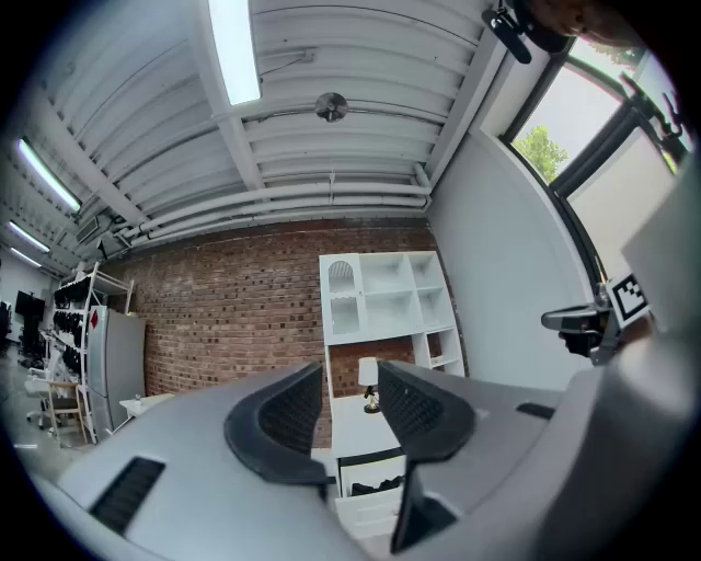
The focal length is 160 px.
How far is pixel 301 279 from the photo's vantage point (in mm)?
1502

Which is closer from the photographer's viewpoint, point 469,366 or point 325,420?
point 325,420

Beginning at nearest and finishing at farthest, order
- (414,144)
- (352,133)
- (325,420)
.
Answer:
(325,420)
(352,133)
(414,144)

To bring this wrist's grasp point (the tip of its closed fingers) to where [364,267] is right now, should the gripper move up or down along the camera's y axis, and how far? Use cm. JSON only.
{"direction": "up", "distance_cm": 16.0}

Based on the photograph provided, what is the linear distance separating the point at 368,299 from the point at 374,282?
21.4cm

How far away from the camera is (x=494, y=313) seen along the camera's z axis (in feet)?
3.596

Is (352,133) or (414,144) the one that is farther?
(414,144)

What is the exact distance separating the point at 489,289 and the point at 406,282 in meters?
0.724

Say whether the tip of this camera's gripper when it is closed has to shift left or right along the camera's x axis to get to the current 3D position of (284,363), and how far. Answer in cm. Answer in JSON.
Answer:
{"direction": "left", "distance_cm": 54.9}

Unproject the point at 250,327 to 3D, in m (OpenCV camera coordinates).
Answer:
(-0.877, 0.420, 1.309)

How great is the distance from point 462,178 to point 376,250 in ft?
3.707

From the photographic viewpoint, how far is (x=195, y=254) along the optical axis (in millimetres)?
1497

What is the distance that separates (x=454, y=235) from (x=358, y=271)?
3.672ft

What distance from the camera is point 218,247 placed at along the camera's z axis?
155.4cm

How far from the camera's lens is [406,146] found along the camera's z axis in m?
1.381

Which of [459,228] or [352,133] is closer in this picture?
[352,133]

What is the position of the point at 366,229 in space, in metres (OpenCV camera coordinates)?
(0.184, -0.551, 1.765)

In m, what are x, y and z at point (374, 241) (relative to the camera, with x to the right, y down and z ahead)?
(0.259, -0.404, 1.715)

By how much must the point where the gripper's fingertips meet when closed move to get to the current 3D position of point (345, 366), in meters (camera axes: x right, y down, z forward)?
(-0.040, 0.662, 1.159)

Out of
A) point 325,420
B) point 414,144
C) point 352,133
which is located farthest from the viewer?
point 414,144

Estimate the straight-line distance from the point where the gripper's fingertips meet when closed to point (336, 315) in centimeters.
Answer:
101.5

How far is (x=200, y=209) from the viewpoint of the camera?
1223 mm

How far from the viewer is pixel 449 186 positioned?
1.447 meters

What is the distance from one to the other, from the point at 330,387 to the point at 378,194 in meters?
1.760

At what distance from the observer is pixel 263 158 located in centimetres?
130.6

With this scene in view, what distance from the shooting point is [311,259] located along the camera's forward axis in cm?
158.5

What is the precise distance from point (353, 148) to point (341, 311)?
1.537 meters
